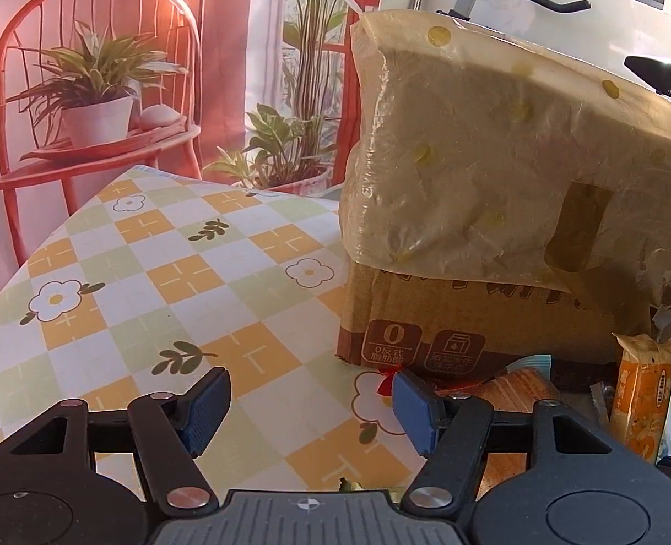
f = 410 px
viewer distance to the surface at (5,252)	62 centimeters.
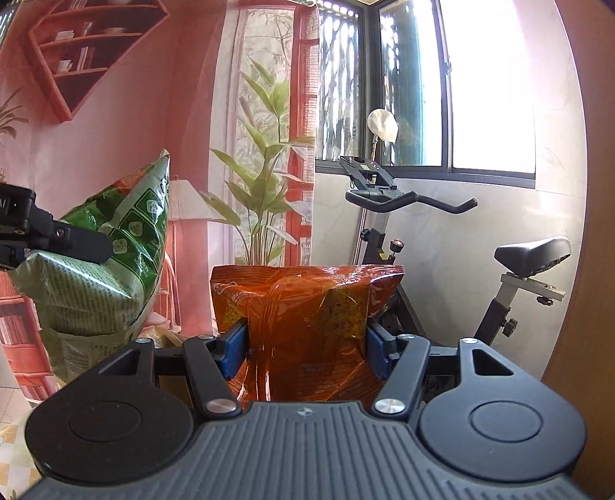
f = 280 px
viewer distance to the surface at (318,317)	12 centimeters.
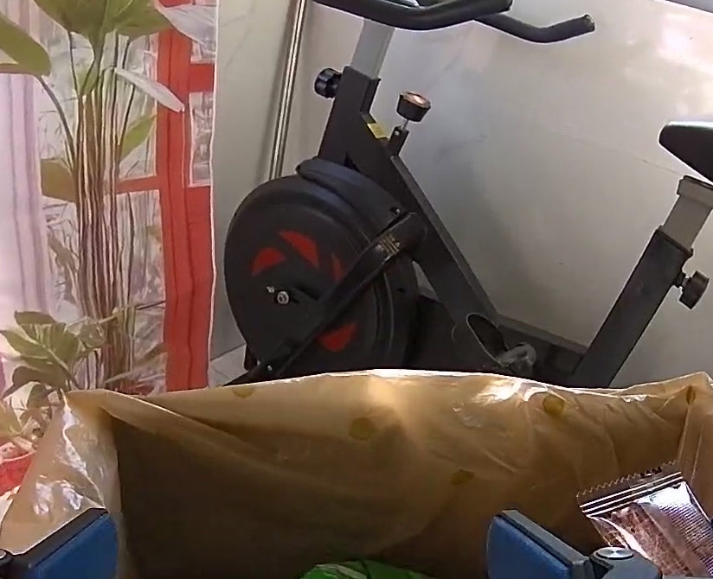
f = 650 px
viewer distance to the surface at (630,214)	112 centimeters.
